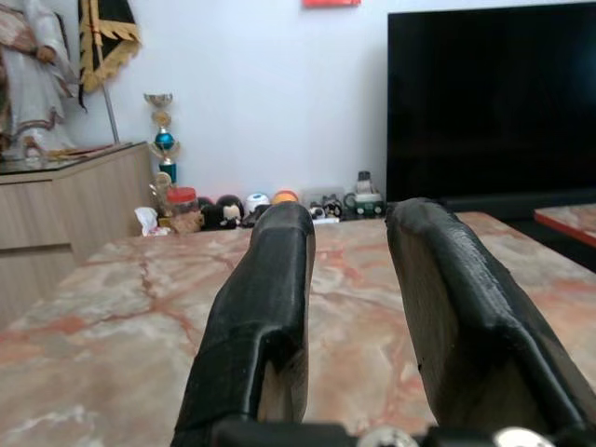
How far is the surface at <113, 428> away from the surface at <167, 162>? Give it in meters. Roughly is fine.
~1.08 m.
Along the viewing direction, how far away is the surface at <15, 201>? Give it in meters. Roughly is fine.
~0.86 m.
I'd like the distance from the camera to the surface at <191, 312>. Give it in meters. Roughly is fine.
~0.57 m.
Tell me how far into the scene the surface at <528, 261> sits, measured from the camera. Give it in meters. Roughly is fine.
~0.66 m.
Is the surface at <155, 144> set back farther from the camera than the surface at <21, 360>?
Yes.
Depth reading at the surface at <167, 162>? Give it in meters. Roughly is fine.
~1.33 m.
